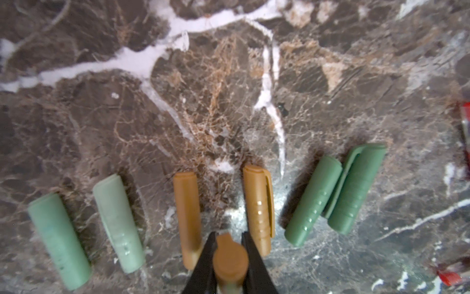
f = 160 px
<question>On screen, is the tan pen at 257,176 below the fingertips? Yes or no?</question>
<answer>No.</answer>
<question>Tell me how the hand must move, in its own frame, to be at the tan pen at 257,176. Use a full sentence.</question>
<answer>Measured from the fingertips in the end effector's frame, the tan pen at 257,176 lies 0.6 inches to the right, 1.3 inches up and 0.5 inches forward.</answer>
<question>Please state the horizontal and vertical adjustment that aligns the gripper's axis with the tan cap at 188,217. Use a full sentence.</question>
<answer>The alignment correction needed for the tan cap at 188,217 in the end effector's frame is 1 inch to the left and 1 inch up.</answer>
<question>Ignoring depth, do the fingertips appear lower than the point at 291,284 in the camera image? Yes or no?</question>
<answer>No.</answer>
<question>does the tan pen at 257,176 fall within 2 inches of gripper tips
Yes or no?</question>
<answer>Yes.</answer>
